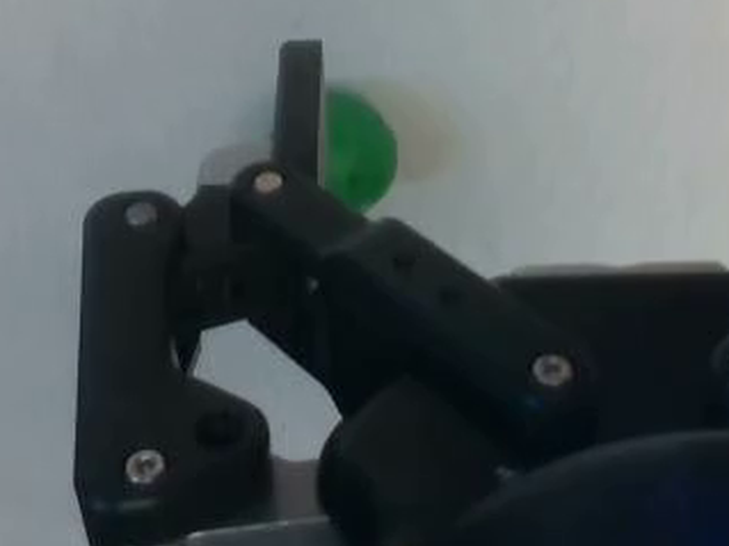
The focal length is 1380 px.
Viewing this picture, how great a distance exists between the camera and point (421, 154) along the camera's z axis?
0.490 meters

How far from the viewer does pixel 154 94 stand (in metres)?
0.482

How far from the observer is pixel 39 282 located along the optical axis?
545mm

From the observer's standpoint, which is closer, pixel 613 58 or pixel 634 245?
pixel 613 58

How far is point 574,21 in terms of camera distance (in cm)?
44.9

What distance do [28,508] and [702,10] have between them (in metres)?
0.379

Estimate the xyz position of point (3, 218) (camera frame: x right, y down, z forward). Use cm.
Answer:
(-13.5, -2.1, 52.5)

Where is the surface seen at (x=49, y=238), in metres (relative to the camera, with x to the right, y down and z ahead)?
(-0.119, -0.013, 0.530)

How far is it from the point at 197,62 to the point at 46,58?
2.02 inches

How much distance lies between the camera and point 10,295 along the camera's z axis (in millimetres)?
552

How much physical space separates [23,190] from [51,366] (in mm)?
92

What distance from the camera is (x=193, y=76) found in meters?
0.475

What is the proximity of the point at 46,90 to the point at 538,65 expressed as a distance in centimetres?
16.9

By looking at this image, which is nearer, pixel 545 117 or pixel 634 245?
pixel 545 117

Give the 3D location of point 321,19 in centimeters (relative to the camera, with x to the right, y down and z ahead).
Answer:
(-1.4, -8.3, 45.6)

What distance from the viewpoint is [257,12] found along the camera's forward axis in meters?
0.457

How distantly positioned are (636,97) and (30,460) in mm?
316

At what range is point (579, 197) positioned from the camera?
1.630 feet

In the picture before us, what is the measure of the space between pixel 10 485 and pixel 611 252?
0.294 meters

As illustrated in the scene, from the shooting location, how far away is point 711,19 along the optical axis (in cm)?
44.4
